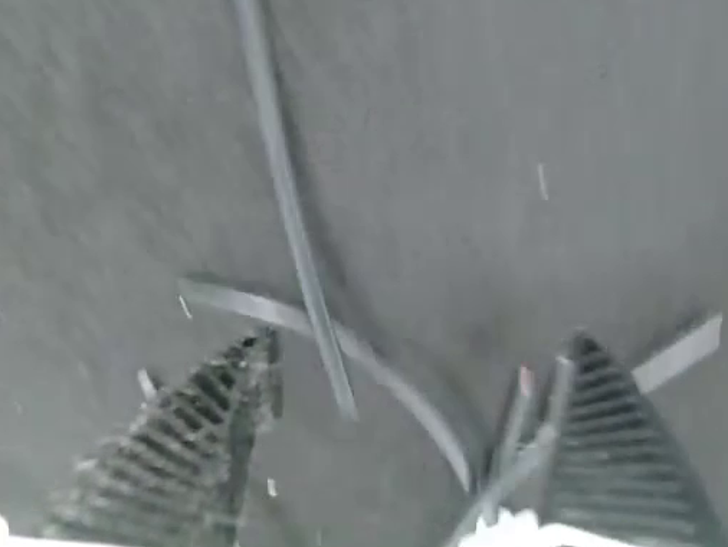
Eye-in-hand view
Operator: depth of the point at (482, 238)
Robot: The camera's distance to the point at (482, 238) comes out to 6.7 inches.
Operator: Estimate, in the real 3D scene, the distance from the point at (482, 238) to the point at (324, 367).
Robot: The distance from the point at (482, 238) to the point at (324, 367) is 2.3 inches.
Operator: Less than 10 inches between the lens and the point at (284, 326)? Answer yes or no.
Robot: Yes.
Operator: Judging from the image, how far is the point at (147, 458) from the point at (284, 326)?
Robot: The real-world distance between the point at (147, 458) and the point at (284, 326) is approximately 3.7 inches.
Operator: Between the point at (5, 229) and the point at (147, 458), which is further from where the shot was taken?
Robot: Comparing how far the point at (147, 458) and the point at (5, 229) are from the camera, the farther is the point at (5, 229).
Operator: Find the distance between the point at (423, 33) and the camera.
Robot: Relative to the camera, the point at (423, 33) sits at a depth of 5.7 inches.
